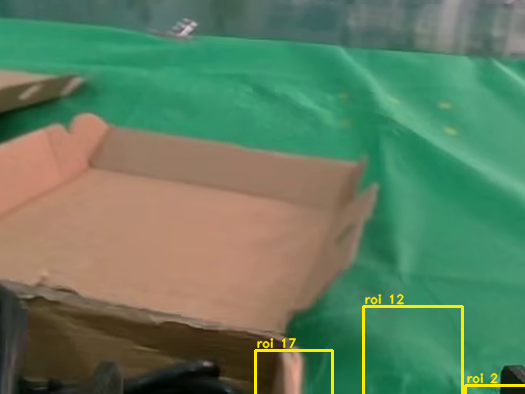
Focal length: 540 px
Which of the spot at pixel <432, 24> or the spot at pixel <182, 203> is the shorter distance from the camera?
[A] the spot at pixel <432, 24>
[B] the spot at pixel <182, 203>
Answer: [B]
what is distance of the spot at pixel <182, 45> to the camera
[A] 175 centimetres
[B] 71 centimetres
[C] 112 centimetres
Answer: [B]
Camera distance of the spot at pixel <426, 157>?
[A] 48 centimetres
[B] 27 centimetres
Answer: [A]
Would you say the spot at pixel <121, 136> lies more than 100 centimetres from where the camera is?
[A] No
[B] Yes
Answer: [A]
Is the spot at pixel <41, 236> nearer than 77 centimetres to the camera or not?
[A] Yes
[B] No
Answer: [A]
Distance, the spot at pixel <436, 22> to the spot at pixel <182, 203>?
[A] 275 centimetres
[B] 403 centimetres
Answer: [A]
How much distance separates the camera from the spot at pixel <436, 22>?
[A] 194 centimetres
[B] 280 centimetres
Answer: [B]
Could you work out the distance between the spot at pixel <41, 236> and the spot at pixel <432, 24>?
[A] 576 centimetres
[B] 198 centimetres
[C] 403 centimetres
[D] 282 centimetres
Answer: [D]
